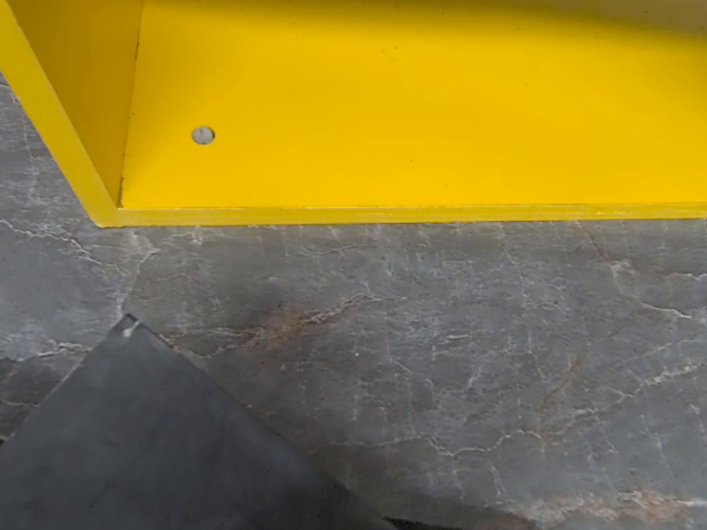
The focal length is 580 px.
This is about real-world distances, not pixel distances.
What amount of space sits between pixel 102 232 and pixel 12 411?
0.074 meters

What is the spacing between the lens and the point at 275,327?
0.245m

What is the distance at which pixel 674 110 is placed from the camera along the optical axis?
29.4 centimetres

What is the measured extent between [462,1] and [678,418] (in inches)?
9.05

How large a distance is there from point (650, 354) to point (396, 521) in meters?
0.137

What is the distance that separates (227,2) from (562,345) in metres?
0.228

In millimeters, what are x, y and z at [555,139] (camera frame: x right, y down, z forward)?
(102, -58, 281)

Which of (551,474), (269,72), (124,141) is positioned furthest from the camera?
(269,72)

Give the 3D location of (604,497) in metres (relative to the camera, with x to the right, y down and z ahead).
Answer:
(0.101, 0.087, 0.217)

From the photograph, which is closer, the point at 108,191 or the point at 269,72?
the point at 108,191

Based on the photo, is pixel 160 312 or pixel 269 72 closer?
pixel 160 312

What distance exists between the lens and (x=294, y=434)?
0.226m

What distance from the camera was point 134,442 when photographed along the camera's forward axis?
142 millimetres

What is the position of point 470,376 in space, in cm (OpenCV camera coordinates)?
(5.1, 4.4, 23.8)

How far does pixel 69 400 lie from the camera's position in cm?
14.0

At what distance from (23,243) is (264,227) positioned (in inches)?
3.77

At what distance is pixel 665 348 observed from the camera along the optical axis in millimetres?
247

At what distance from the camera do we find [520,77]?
0.298 meters

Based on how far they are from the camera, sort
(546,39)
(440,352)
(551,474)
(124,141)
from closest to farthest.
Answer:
1. (551,474)
2. (440,352)
3. (124,141)
4. (546,39)

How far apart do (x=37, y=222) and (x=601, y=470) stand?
0.828 feet

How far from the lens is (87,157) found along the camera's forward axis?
0.731ft

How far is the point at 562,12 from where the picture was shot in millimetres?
321

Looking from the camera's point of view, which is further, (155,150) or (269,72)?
(269,72)
